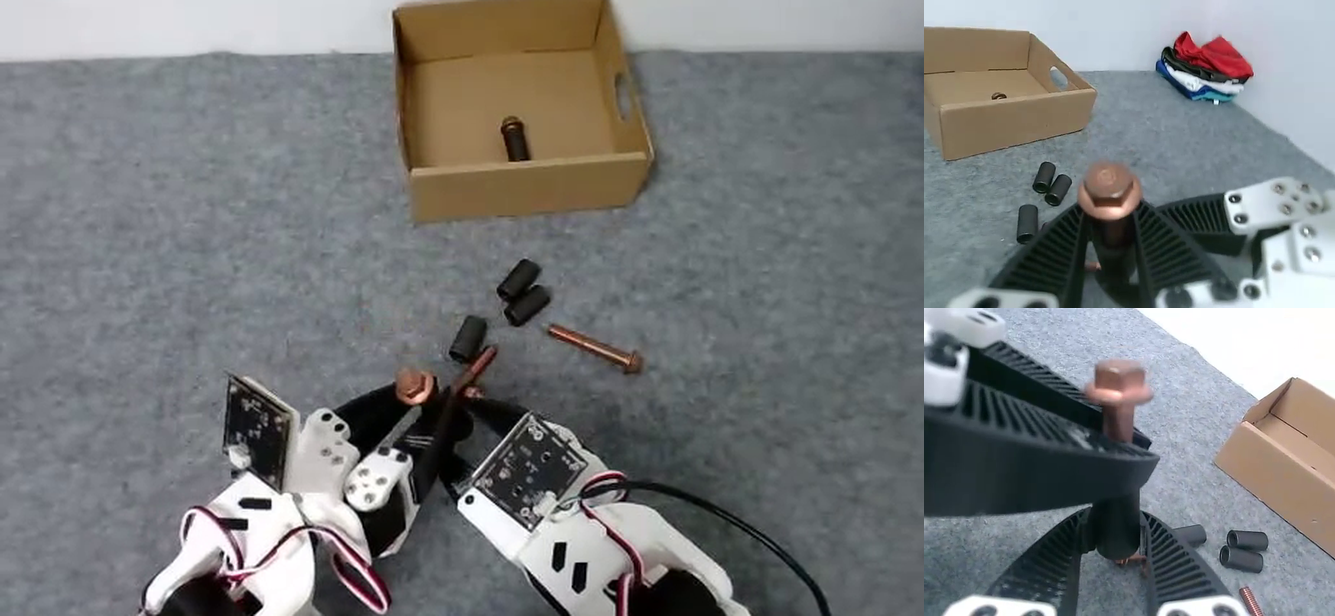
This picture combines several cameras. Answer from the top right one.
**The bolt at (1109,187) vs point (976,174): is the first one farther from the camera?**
No.

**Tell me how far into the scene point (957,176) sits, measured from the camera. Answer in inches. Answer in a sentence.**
From the lens, point (957,176) is about 11.9 inches away.

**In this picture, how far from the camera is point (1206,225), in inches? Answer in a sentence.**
In camera coordinates, point (1206,225) has a depth of 5.5 inches.

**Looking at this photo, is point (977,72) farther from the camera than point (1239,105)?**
No.

